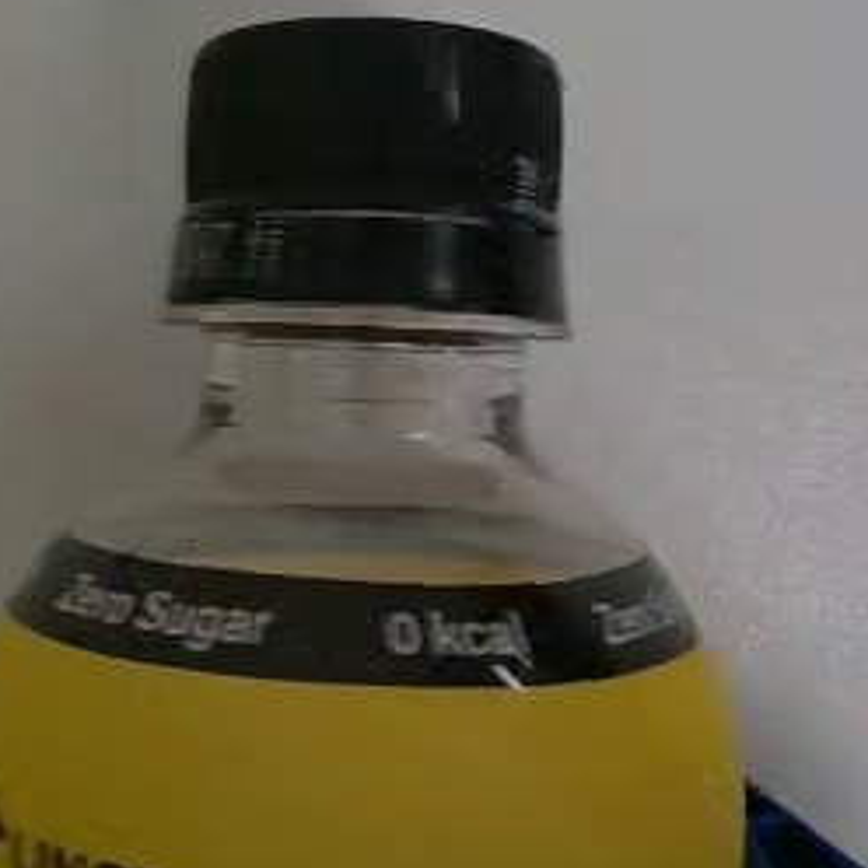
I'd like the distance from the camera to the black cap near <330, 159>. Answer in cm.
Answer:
About 10 cm
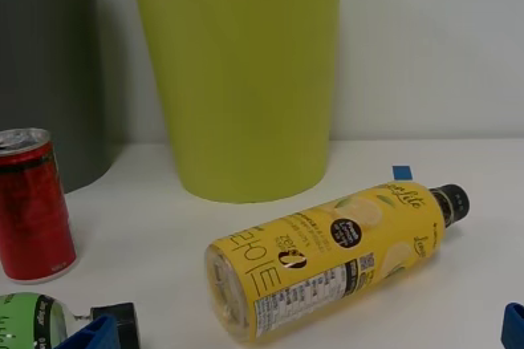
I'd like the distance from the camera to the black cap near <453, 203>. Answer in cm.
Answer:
About 40 cm
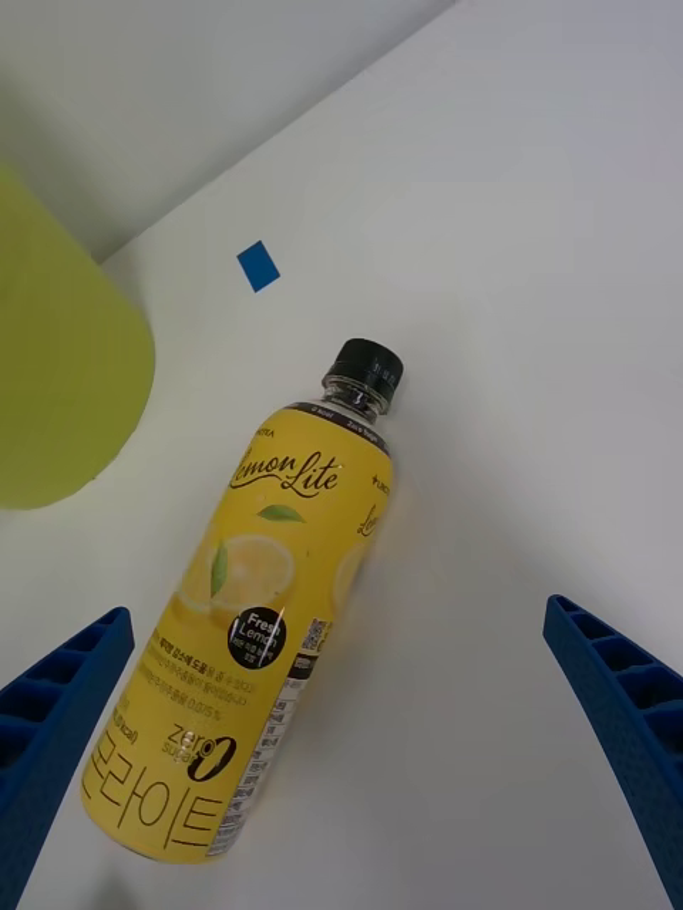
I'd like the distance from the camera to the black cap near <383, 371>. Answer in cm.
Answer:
About 24 cm
